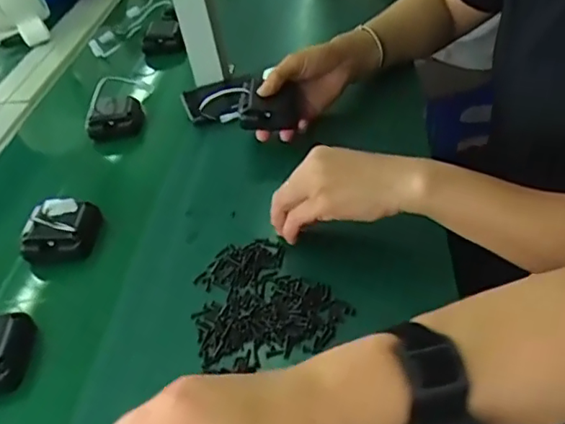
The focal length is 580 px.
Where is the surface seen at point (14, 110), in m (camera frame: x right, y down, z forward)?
(-0.380, -0.144, 0.840)

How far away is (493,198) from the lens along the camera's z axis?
1.445 feet

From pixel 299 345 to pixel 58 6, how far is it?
3.184ft

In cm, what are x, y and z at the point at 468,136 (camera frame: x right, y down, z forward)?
(54.2, -22.0, 166.6)

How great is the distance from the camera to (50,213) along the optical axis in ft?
1.686

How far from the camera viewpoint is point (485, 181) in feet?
1.512

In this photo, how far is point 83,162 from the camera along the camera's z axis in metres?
1.274

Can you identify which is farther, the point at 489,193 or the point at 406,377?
the point at 489,193

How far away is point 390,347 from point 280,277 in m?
0.211

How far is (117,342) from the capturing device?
0.495 meters

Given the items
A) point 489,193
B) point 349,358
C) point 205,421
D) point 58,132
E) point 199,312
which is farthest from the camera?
point 58,132

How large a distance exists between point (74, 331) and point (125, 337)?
57mm

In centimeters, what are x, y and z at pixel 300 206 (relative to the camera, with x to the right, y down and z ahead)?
(1.5, -0.5, 49.2)

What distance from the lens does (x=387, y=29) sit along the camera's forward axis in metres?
0.925

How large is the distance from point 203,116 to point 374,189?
1.070 ft

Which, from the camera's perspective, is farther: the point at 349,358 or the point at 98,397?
the point at 98,397

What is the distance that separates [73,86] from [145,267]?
0.678 m

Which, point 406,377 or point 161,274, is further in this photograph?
point 161,274

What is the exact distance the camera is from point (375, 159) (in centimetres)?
47.7

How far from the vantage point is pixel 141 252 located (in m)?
0.589

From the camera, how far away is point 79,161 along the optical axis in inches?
50.38

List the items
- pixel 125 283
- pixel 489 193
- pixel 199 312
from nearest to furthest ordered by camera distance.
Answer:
pixel 489 193
pixel 199 312
pixel 125 283

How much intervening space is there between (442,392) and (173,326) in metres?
0.258
